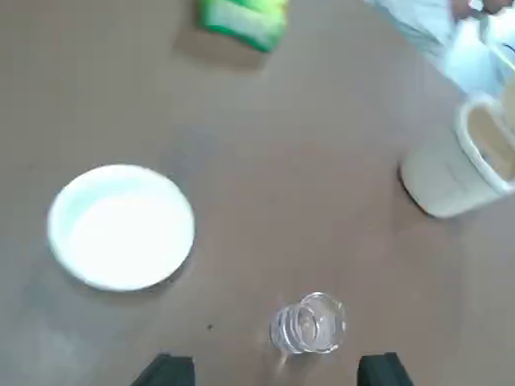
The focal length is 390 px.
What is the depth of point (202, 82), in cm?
49.3
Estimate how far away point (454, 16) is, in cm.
114.6
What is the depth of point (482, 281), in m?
0.618
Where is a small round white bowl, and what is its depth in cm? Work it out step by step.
Pixel: (121, 225)
Opposite edges: (121, 165), (121, 291)
Span in pixels = 291 - 165 = 126 px
Actual span ≈ 12.0 cm
Distance = focal length × actual span / span in pixels = 390 × 12.0 / 126 = 37.1 cm
